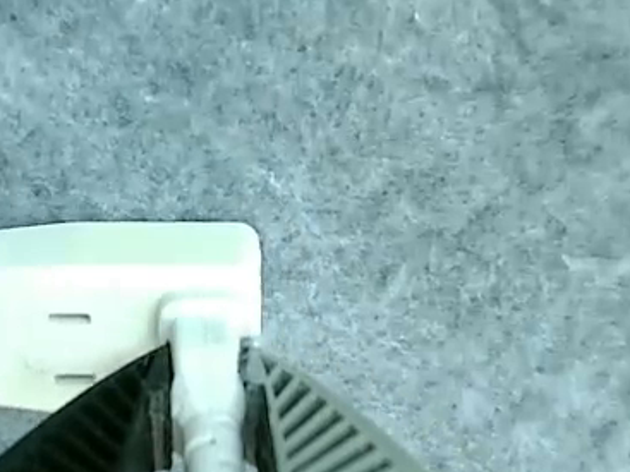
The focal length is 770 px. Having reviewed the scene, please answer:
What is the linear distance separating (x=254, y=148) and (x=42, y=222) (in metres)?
0.041

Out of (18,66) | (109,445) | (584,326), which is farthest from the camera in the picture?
(584,326)

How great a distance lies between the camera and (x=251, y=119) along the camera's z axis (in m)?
0.129

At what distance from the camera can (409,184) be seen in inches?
5.31

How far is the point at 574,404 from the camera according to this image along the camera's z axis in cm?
15.6

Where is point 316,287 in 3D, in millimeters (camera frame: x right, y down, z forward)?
(0, 9, 143)

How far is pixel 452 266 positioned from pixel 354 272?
0.056ft

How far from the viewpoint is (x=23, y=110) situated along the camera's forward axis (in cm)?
12.6

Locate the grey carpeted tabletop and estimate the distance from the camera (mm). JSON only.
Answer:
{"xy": [503, 107], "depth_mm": 130}

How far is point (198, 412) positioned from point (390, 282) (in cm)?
4.6

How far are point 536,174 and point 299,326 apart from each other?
0.162 ft

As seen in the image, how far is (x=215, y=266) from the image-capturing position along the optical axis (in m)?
0.124

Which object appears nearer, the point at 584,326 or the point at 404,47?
the point at 404,47

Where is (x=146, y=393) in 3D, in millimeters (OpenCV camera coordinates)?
(-25, 24, 114)

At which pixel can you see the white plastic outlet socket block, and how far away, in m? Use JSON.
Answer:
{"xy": [93, 302], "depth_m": 0.126}

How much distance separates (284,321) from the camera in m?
0.145

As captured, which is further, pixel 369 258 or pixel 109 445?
pixel 369 258

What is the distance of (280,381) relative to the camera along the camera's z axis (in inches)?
4.71

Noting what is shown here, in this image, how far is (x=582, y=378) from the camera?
0.502 feet
